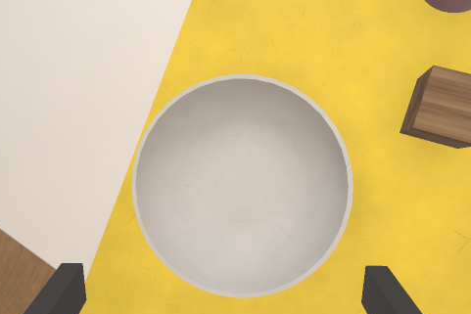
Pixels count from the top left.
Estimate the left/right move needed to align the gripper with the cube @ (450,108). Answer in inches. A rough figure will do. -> right: 5 in
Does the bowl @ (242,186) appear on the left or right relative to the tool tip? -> right
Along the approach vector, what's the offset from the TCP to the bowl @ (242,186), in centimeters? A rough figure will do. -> 19 cm
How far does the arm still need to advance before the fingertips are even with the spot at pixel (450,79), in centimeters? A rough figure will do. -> 15 cm
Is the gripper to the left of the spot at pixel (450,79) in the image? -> yep
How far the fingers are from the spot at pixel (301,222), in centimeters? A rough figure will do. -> 19 cm
